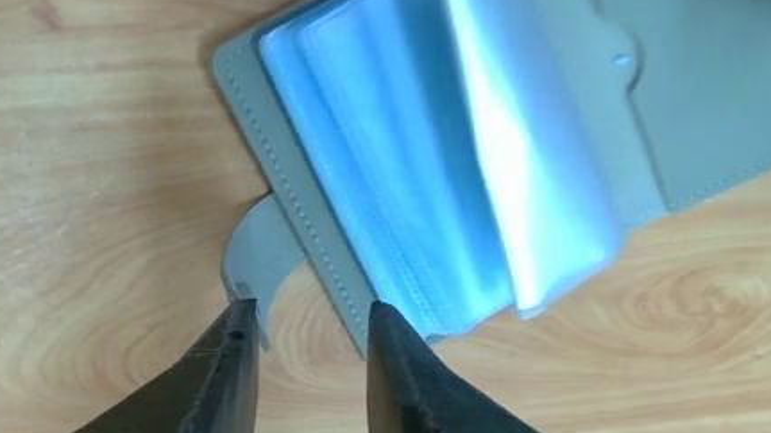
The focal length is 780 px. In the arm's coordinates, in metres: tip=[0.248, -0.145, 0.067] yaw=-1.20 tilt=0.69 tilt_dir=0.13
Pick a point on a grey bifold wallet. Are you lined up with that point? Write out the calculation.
Grey bifold wallet: at (564, 70)
Where the gripper would land, going straight down: (264, 238)
Gap right in the image ≈ 0.080 m
Gap up in the image ≈ 0.046 m
Image right, in the arm's axes = (cos(yaw), sin(yaw)) = (cos(-1.20), sin(-1.20)) = (0.362, -0.932)
Image up, in the arm's axes = (-sin(yaw), cos(yaw)) = (0.932, 0.362)
Move = gap right × image right + gap up × image up = 0.080 × (0.362, -0.932) + 0.046 × (0.932, 0.362) = (0.072, -0.058) m
New position = tip + move = (0.248, -0.145) + (0.072, -0.058) = (0.320, -0.203) m
Distance to move = √(0.072² + (-0.058)²) = 0.092 m
Lined up (within 0.02 m)? 0.092 ≥ 0.02, so no
